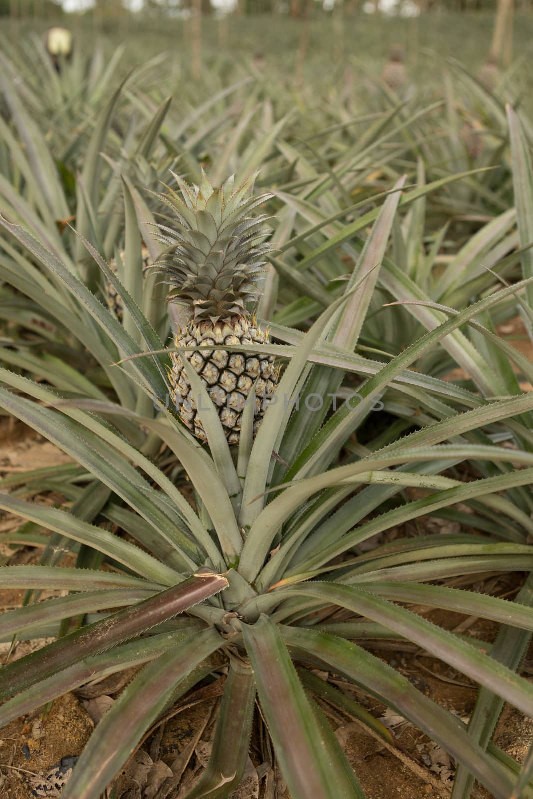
depth reading for the pineapple crown (inches) = 38
true width of the unripe pineapple seen at column 217, row 299 (inches) = 4
real-world larger the unripe pineapple seen at column 217, row 299/the pineapple crown = unripe pineapple
the pineapple crown real width (inches) = 4
estimated depth of the unripe pineapple seen at column 217, row 299 (inches) = 39
the unripe pineapple seen at column 217, row 299 → the pineapple crown seen at column 213, row 248 length (inches) = 2
